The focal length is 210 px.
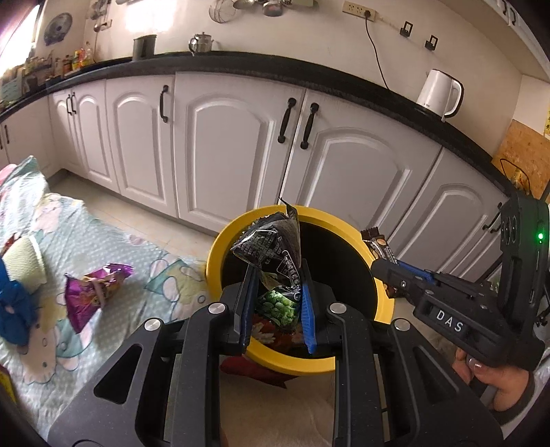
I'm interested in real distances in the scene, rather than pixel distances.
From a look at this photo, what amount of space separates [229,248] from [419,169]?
0.531 m

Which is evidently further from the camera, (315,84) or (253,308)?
(315,84)

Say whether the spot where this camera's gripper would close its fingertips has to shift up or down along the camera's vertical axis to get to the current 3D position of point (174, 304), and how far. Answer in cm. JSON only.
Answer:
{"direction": "down", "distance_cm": 4.1}

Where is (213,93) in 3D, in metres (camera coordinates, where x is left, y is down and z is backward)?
(0.171, -0.349, -0.497)

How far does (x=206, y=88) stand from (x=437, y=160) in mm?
677

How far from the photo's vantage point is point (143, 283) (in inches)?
6.49

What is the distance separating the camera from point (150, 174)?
742mm

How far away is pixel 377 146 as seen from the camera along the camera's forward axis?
0.481 meters

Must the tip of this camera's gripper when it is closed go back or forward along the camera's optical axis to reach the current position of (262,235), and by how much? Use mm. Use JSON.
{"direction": "back", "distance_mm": 18}

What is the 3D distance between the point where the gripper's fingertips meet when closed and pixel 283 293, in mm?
28

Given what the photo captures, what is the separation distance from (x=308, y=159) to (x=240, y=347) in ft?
1.794

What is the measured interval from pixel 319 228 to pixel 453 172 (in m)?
0.466

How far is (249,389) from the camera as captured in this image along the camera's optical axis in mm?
195

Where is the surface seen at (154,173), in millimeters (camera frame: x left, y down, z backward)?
(482, -179, -735)

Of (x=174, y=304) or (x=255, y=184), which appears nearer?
(x=174, y=304)

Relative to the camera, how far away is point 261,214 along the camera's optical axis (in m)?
0.348

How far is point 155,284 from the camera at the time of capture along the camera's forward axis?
0.169m

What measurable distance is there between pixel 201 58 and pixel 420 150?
0.635 m

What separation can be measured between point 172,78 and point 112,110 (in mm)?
361

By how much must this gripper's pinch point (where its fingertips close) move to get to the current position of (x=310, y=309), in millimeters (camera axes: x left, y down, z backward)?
(-14, 2, 52)

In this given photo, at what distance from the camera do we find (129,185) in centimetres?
81.9

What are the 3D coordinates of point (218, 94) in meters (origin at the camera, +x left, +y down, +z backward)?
(0.155, -0.343, -0.498)

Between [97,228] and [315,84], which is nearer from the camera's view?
[97,228]

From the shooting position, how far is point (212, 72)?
0.457m

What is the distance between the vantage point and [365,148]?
49.6 centimetres

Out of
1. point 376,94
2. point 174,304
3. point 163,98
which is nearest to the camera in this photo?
point 174,304

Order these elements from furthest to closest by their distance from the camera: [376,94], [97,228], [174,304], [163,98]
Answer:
1. [163,98]
2. [376,94]
3. [97,228]
4. [174,304]
